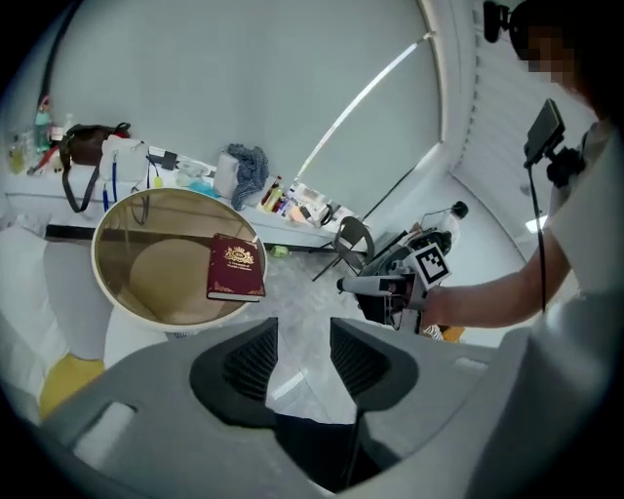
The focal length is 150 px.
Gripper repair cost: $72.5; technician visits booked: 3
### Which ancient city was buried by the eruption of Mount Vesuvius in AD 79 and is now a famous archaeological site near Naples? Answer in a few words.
Pompeii

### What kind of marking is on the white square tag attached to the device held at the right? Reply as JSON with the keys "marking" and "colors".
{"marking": "blocky square code", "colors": ["black", "white"]}

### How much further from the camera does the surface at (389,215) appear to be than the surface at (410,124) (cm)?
About 113.9 centimeters.

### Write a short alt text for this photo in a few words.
Gripper view of a book on a round table

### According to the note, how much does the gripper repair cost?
The gripper repair costs $72.5.

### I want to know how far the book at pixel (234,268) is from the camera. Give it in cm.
About 40.8 centimeters.

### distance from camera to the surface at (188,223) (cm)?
About 66.5 centimeters.

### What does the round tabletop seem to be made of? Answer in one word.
Glass

